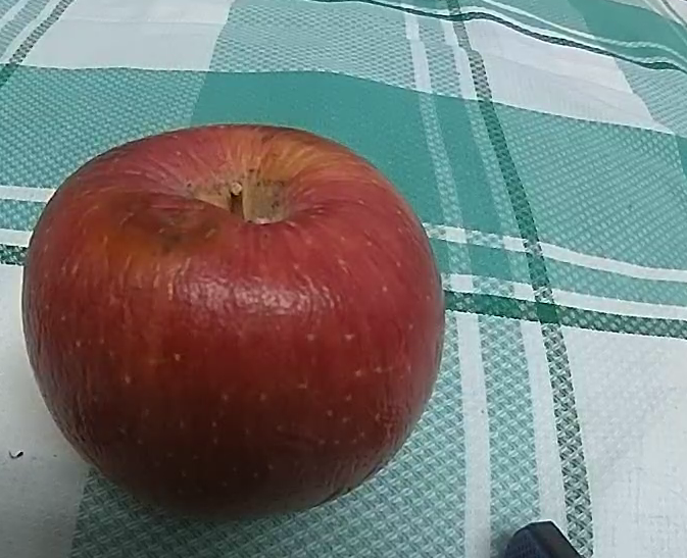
Estimate the distance from the camera to pixel (203, 41). In m, please. Tell me briefly.
Looks like 0.228 m.

Range to pixel (127, 171)? In m, please. Tell me briefly.
Close to 0.089 m.

Measure pixel (203, 41) to pixel (259, 71), straight line. In m, please. Tell me briefly.
approx 0.032 m

What is the distance between pixel (107, 239) and pixel (511, 92), measured point to point? In m, please. Tell me briefly.
0.192 m or so.

depth from camera for pixel (107, 239)
In m, please. Answer in a sentence.
It's roughly 0.077 m from the lens.

Distance of pixel (259, 71) from the lens? In m, please. Tell me briefly.
Looks like 0.215 m.

